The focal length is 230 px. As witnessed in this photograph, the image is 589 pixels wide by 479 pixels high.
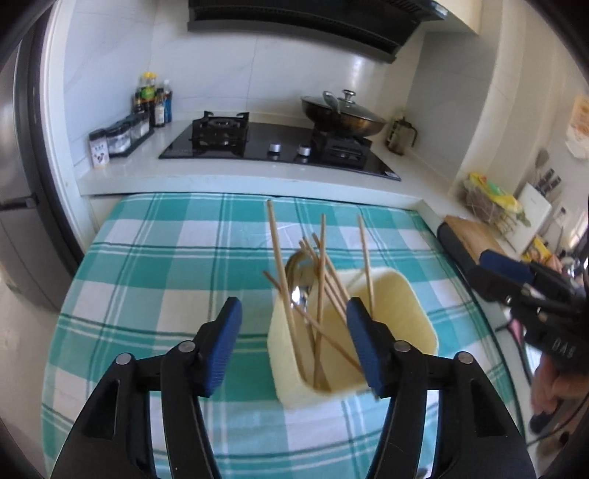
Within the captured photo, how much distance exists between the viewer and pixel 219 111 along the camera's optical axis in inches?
34.05

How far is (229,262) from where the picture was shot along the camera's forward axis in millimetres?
390

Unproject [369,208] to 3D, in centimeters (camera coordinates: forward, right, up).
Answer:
(59.8, 21.3, 9.8)

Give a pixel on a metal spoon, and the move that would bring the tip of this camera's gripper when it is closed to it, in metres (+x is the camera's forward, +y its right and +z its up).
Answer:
(299, 272), offset (0.091, 0.007, 0.006)

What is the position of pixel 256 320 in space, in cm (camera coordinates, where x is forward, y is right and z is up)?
(31.9, -5.3, -11.3)

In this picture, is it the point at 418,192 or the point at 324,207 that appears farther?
the point at 418,192

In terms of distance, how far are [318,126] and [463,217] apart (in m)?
0.609

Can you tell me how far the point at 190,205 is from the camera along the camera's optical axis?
48.0 centimetres

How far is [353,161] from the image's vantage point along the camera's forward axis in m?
0.704

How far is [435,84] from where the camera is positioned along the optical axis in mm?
688

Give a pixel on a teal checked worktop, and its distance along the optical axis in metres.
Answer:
(147, 258), 0.356 metres

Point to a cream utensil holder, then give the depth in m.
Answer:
(412, 316), 0.233 m

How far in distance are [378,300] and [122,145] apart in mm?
765

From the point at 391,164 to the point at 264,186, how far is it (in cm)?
57.1

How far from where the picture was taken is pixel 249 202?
1.705ft

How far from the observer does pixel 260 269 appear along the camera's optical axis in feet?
1.282

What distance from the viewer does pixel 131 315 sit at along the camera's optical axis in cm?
27.2

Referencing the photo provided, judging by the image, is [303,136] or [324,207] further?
[303,136]

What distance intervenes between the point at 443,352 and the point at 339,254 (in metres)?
0.289

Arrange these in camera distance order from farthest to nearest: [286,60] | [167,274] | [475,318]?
[286,60]
[475,318]
[167,274]
